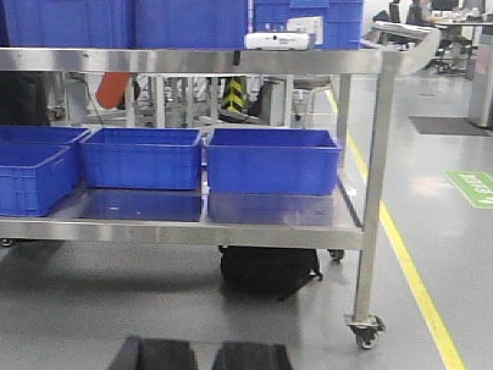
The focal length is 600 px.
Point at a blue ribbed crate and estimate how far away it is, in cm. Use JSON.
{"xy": [123, 158], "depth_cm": 204.8}
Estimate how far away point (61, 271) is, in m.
2.307
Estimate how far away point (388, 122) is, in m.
1.545
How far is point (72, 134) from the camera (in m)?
2.263
